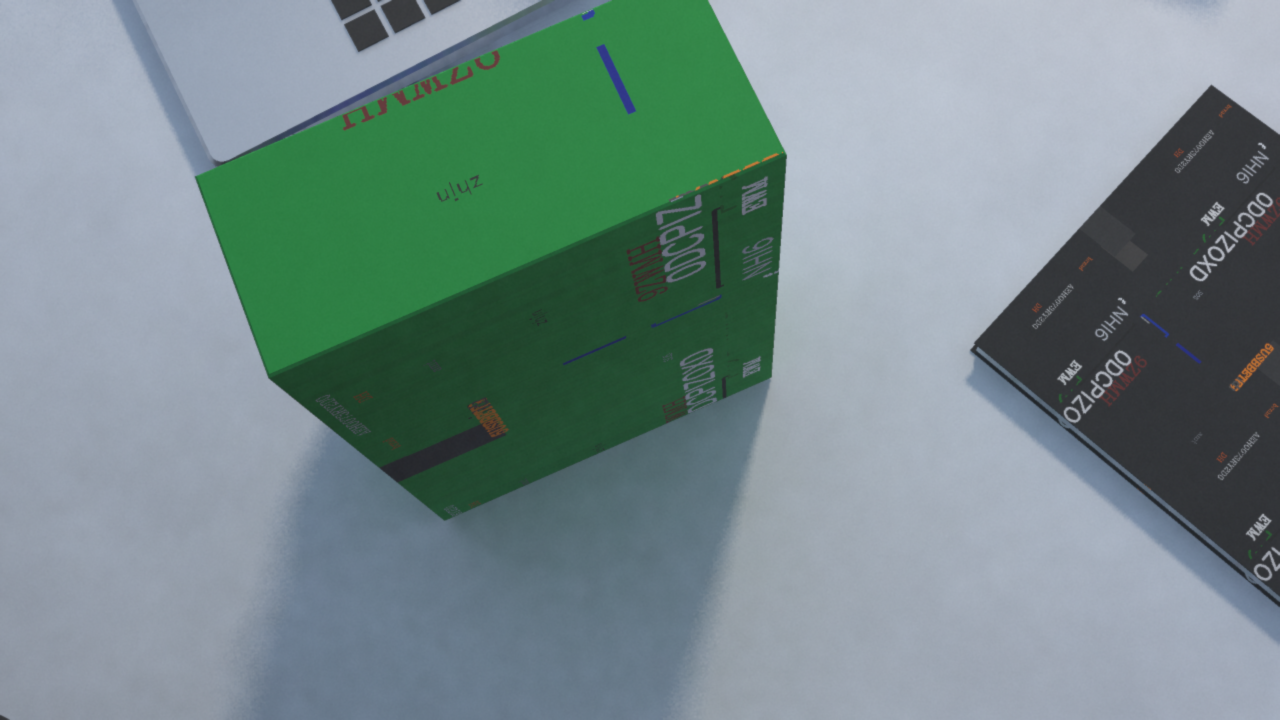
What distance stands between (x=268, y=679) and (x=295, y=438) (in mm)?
103

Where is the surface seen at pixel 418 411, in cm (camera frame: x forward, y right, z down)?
(45.6, -7.1, 1.7)

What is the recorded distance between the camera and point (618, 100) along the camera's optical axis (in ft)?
1.291

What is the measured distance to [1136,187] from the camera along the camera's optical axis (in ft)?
1.998

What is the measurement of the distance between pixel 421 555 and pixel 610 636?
88 mm

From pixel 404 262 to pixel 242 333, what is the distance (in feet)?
0.896

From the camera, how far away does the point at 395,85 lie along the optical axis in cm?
65.3

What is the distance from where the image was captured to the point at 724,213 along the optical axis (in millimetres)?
407

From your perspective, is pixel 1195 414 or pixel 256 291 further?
pixel 1195 414

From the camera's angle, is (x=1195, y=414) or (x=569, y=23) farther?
(x=1195, y=414)

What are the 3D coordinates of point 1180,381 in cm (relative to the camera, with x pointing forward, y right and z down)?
(58.4, 22.4, 0.9)

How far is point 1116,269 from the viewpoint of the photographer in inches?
23.61

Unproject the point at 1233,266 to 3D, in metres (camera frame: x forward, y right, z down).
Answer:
(0.596, 0.251, -0.040)

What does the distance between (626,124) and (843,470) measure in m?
0.250

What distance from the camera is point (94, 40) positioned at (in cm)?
67.9

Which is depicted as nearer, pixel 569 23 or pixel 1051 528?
pixel 569 23

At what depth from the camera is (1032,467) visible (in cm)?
59.1

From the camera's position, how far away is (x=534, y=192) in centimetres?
38.8

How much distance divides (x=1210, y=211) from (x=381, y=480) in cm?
37.4

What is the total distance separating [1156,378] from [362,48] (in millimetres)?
381

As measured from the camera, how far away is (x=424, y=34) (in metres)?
0.654
